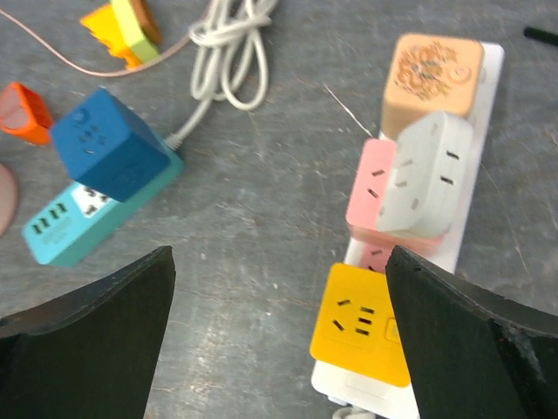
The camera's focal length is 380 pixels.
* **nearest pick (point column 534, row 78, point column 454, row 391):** point column 454, row 391
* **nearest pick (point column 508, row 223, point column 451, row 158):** point column 451, row 158
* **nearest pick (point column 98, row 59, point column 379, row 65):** point column 379, row 65
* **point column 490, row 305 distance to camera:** 8.7 centimetres
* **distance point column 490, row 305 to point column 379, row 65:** 31.0 centimetres
